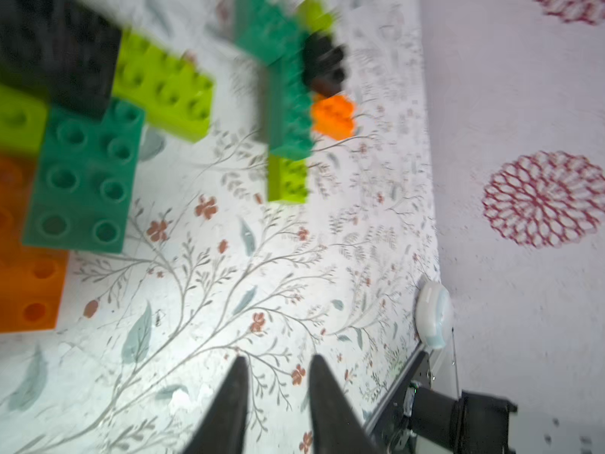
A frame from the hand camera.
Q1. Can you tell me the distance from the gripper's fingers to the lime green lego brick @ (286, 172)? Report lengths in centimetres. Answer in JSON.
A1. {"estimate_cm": 14.5}

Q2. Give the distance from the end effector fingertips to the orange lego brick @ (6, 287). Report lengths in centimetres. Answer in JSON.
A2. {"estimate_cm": 10.4}

